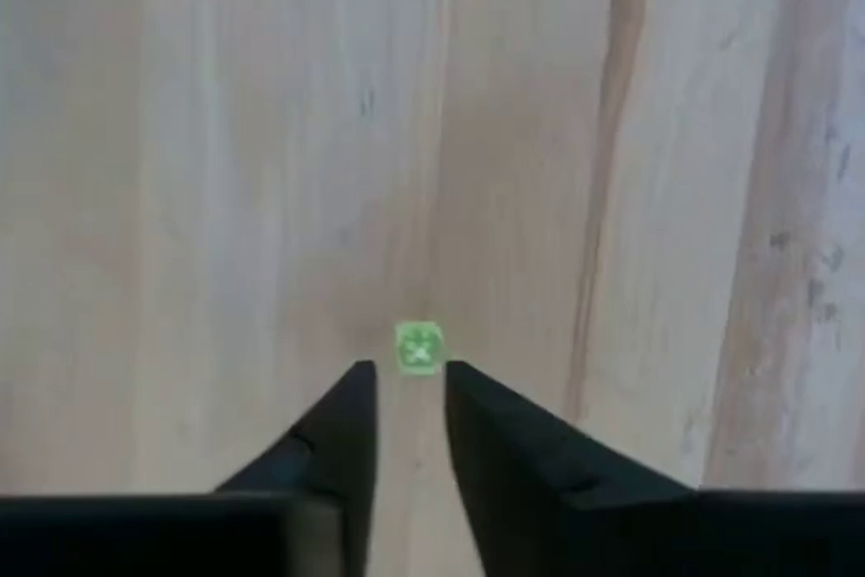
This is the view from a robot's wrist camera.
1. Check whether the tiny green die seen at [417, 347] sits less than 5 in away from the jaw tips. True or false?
true
